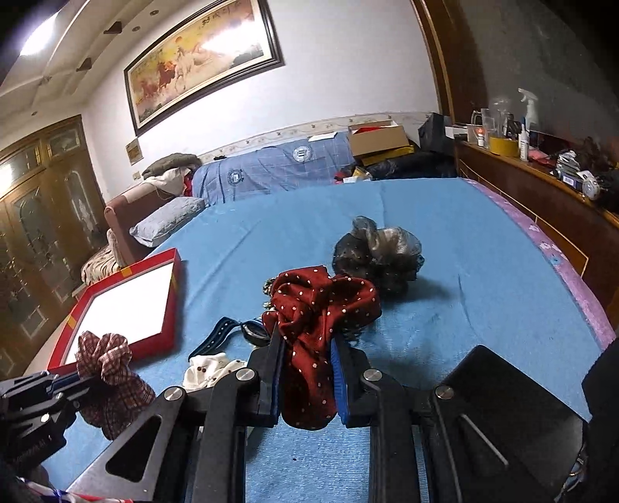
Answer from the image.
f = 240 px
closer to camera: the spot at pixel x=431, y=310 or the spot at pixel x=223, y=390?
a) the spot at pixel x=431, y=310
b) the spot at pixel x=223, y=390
b) the spot at pixel x=223, y=390
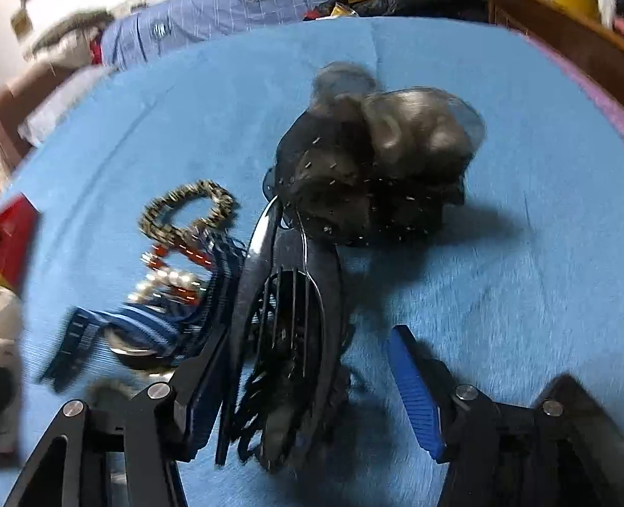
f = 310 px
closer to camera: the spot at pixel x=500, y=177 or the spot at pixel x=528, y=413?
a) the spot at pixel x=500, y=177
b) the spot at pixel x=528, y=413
b) the spot at pixel x=528, y=413
